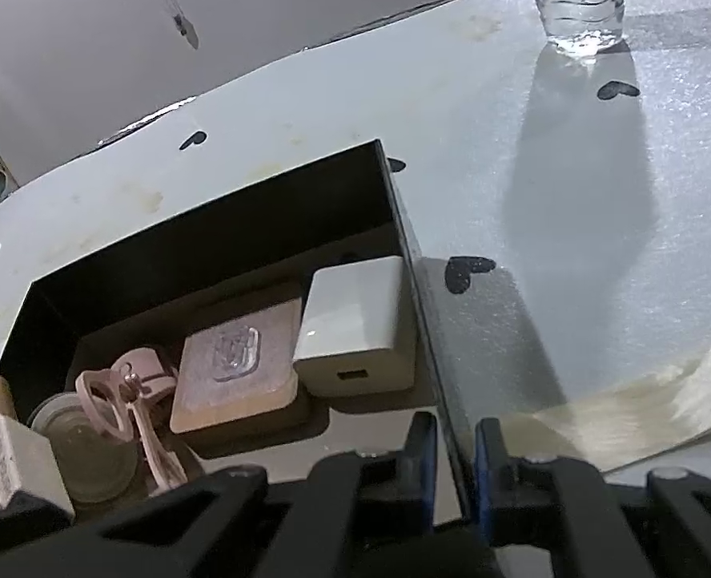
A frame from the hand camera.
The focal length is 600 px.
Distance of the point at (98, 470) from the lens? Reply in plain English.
The camera's distance to the point at (98, 470) comes out to 235 mm.
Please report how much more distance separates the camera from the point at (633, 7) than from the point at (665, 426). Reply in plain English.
From the viewpoint, the point at (633, 7) is farther than the point at (665, 426) by approximately 230 mm.
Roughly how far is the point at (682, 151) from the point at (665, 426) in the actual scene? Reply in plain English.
The point at (665, 426) lies at a distance from the point at (682, 151) of about 168 mm.
